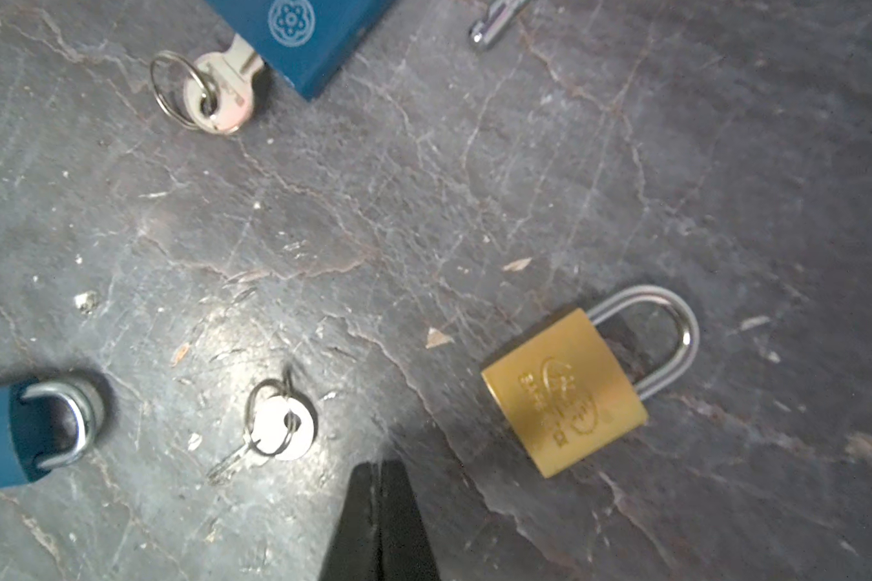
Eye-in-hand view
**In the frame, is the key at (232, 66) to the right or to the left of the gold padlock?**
Left

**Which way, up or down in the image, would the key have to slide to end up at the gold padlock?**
Down

